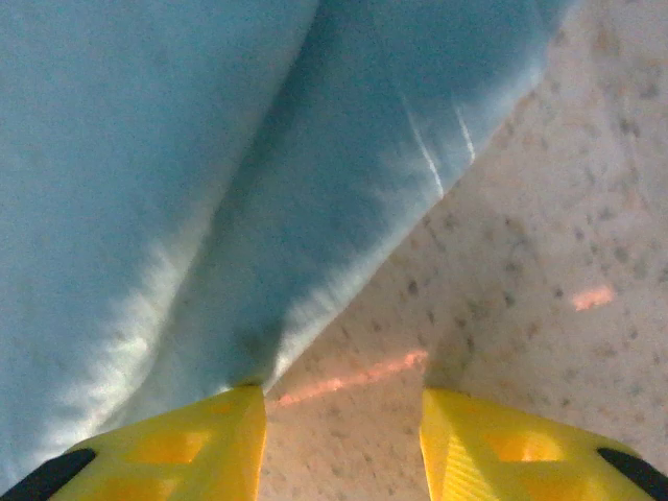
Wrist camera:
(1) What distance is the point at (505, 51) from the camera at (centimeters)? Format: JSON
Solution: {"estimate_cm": 6.4}
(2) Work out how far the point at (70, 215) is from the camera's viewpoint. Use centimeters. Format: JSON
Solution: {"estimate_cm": 8.6}
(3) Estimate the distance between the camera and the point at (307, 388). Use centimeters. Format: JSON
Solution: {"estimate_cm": 9.5}
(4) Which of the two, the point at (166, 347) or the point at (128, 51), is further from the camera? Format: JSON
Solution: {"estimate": "point at (166, 347)"}
